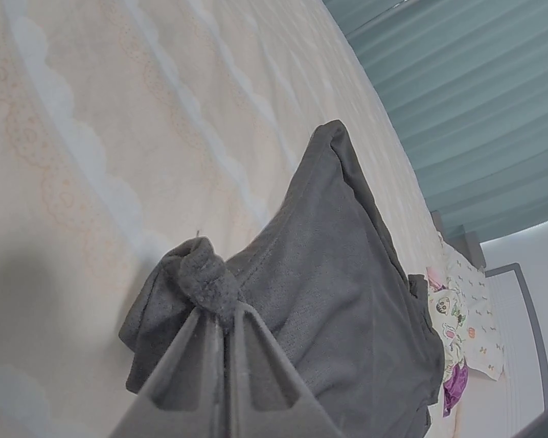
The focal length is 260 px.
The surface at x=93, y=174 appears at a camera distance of 91 mm.
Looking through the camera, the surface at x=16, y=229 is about 64 mm away.
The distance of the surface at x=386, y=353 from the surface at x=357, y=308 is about 121 mm.
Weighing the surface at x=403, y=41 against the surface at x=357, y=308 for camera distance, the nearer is the surface at x=357, y=308.
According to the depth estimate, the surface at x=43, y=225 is 72 mm from the camera.
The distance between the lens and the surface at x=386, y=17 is 1148 mm.
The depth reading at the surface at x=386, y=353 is 323 mm.
